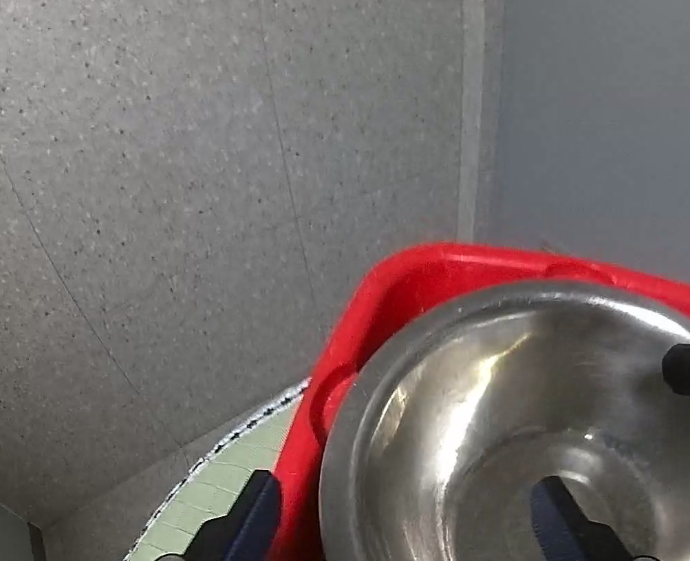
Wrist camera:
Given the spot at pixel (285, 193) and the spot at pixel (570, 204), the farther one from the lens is the spot at pixel (570, 204).
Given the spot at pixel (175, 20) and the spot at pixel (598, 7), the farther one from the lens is the spot at pixel (598, 7).
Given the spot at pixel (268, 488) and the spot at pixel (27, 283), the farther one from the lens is the spot at pixel (27, 283).
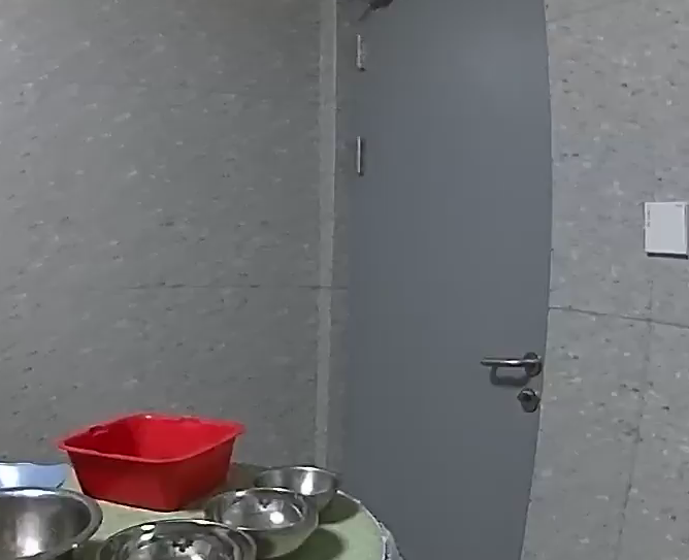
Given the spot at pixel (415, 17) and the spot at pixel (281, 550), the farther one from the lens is the spot at pixel (415, 17).
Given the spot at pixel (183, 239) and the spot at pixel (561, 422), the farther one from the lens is the spot at pixel (183, 239).
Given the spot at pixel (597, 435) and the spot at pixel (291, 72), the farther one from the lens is the spot at pixel (291, 72).
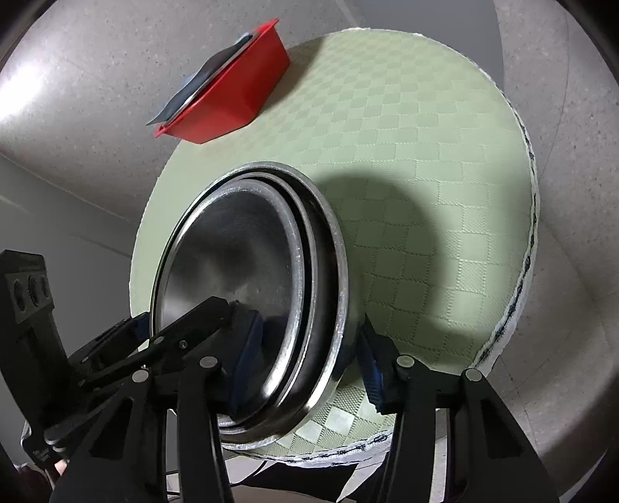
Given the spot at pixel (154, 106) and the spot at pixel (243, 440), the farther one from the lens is the spot at pixel (154, 106).
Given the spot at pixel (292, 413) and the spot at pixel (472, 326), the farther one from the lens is the spot at pixel (472, 326).
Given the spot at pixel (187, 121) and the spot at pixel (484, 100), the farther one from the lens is the spot at pixel (187, 121).
